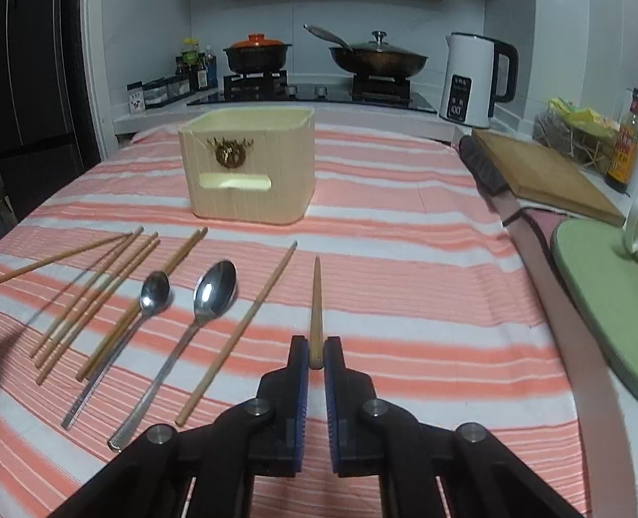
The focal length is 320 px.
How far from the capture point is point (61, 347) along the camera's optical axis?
0.221 meters

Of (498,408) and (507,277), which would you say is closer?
(498,408)

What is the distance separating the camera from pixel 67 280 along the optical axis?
30.1 cm

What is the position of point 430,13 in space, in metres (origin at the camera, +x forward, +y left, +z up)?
(0.915, -0.448, 0.973)

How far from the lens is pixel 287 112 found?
16.46 inches

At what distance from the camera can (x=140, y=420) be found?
18.5 cm

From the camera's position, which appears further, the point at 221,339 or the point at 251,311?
the point at 251,311

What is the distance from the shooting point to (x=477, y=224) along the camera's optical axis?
0.392 metres

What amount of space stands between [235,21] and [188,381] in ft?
4.655

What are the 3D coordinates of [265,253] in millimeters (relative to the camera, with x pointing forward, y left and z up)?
(345, 59, 6)

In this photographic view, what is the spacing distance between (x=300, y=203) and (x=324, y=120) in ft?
1.425

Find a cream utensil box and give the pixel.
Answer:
[250, 172]

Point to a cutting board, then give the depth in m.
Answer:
(541,172), 0.398 m

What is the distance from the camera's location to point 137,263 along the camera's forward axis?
1.079 feet

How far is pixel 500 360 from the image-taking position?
0.747 feet

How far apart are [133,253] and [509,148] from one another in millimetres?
624

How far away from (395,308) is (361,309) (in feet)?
0.103

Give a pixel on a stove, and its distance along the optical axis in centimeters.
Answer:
(320, 92), 82.5 centimeters

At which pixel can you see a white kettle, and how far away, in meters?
(469,79), 0.603 meters

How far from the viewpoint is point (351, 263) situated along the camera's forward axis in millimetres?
334

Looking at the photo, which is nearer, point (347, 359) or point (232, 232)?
point (347, 359)
